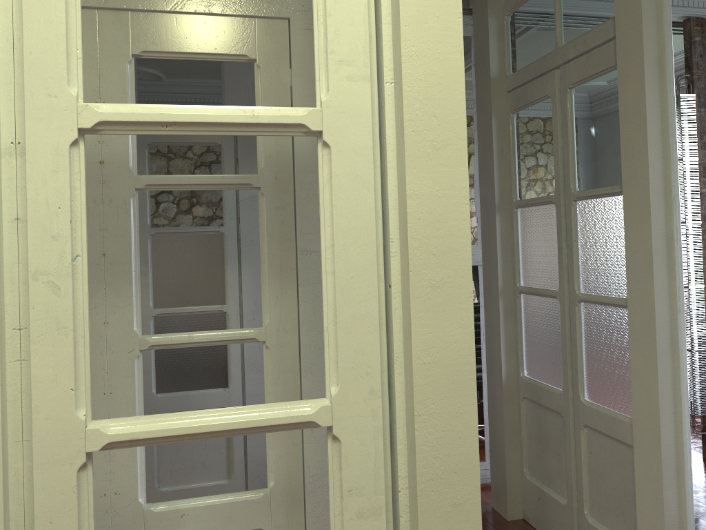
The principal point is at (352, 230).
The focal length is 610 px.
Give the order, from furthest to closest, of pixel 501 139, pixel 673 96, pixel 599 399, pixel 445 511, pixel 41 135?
pixel 501 139
pixel 599 399
pixel 673 96
pixel 445 511
pixel 41 135

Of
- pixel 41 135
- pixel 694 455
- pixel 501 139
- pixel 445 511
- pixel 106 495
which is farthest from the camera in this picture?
pixel 694 455

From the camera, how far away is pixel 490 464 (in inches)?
128

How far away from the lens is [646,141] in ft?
6.75

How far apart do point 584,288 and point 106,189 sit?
75.5 inches

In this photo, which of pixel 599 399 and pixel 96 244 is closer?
pixel 96 244

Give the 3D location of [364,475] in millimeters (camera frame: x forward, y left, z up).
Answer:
(909, -17, -363)

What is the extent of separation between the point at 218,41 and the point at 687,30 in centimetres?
337

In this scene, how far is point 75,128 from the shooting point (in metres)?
0.83

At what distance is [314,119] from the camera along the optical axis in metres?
0.91

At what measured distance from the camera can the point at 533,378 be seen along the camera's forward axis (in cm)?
299

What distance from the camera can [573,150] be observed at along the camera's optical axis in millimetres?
2616

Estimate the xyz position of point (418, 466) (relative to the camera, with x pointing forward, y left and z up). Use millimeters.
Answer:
(889, -95, -342)

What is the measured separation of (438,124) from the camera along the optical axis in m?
0.91

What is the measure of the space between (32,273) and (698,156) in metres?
4.01

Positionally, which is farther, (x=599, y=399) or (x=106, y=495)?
(x=599, y=399)

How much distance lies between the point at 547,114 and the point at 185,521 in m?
2.21

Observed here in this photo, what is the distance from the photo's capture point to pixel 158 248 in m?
3.12

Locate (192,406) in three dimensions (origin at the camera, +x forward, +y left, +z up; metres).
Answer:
(3.13, 0.82, -0.90)

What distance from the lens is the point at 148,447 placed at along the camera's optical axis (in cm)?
307

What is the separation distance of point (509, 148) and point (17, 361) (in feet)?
8.84

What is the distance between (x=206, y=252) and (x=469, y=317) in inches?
96.5

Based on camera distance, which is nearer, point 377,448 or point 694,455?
point 377,448
